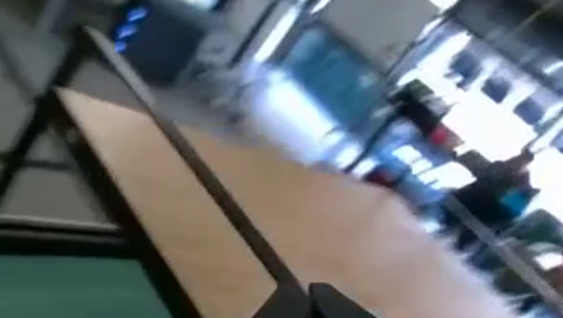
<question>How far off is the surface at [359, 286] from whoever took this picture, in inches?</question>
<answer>The depth is 13.1 inches.</answer>
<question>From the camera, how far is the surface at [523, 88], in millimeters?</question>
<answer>Its depth is about 3171 millimeters.</answer>
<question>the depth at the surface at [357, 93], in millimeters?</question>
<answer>Roughly 3338 millimeters from the viewpoint.</answer>
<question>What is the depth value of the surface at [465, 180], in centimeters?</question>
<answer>Roughly 309.9 centimeters from the viewpoint.</answer>
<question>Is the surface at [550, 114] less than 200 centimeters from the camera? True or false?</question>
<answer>false</answer>
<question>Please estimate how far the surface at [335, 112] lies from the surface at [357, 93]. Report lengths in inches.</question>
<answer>That's roughly 6.6 inches.</answer>
